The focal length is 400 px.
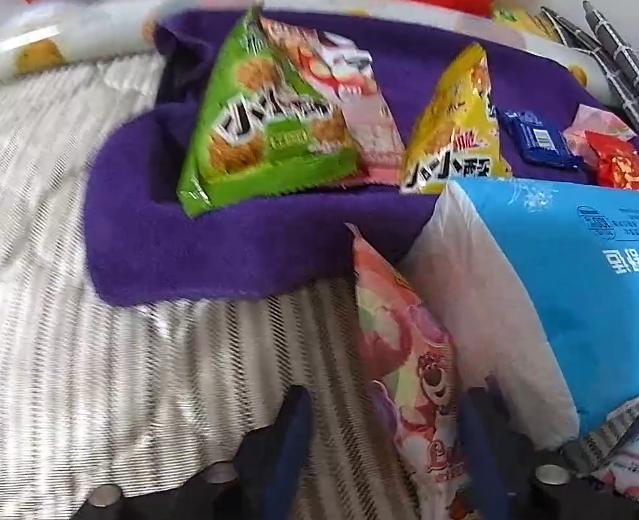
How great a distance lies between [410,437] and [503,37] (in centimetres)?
34.7

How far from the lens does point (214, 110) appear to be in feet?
0.411

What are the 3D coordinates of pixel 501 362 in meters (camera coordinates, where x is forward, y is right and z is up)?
(0.102, 0.050, -0.029)

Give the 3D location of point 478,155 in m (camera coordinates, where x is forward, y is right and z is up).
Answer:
(0.161, 0.067, 0.047)

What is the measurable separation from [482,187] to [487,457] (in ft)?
0.261

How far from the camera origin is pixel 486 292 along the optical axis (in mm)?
108

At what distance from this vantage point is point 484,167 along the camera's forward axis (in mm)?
164

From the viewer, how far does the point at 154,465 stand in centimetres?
10.6

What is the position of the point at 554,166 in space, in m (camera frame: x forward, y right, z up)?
(0.226, 0.150, 0.065)

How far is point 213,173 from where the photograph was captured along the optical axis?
0.122 meters

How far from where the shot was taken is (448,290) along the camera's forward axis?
0.419ft

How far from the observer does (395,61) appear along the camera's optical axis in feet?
0.913

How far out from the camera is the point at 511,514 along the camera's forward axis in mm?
60

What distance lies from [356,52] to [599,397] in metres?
0.186

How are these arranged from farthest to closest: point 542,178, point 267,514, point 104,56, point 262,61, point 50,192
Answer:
point 104,56
point 542,178
point 50,192
point 262,61
point 267,514

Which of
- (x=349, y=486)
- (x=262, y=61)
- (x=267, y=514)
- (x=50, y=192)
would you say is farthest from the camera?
(x=50, y=192)

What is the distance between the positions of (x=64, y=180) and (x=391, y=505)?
205 mm

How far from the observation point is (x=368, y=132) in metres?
0.175

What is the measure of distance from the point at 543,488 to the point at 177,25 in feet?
0.919

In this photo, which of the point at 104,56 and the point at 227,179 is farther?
the point at 104,56

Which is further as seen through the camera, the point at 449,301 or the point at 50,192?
the point at 50,192

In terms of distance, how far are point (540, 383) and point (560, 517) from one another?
40 millimetres

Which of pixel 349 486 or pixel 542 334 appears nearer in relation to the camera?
pixel 542 334
